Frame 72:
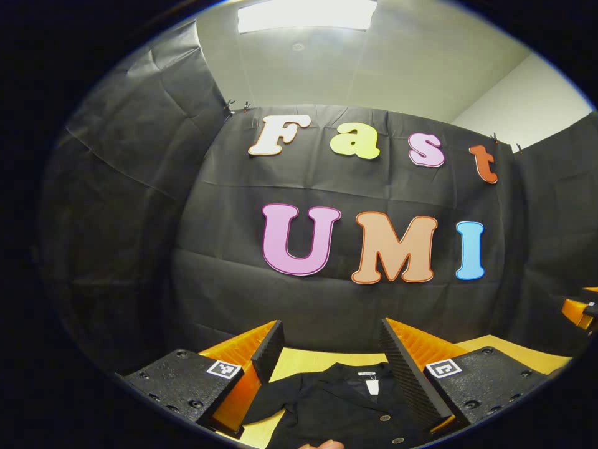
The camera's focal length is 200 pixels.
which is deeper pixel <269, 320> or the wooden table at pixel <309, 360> From the camera's viewpoint, the farther of pixel <269, 320> and the wooden table at pixel <309, 360> is pixel <269, 320>.
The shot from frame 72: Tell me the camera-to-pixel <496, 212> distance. Along the camera's viewing axis, pixel <496, 212> is 56 cm out.
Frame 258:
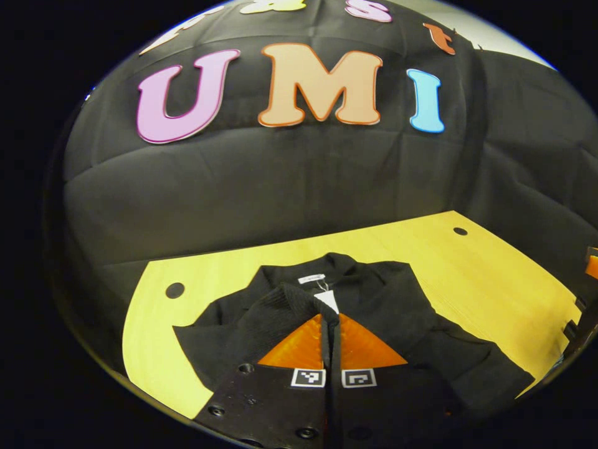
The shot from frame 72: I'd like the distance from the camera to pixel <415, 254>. Relative to the camera, pixel <415, 254> sits at a depth of 63 cm.
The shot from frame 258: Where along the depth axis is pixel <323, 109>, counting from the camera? The distance between the lens and pixel <323, 109> is 41 cm.
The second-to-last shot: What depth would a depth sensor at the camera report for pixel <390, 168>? The distance between the lens and pixel <390, 168> is 74 cm.
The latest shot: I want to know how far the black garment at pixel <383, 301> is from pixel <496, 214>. Measured in 3D, the distance from the black garment at pixel <383, 301> to pixel <496, 214> is 69 cm.
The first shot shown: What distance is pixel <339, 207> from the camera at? Pixel <339, 207> has a depth from the camera of 74 cm.
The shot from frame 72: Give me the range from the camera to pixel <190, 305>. Pixel <190, 305> appears at a camera distance of 72 cm.
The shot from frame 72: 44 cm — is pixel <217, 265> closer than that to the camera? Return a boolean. false
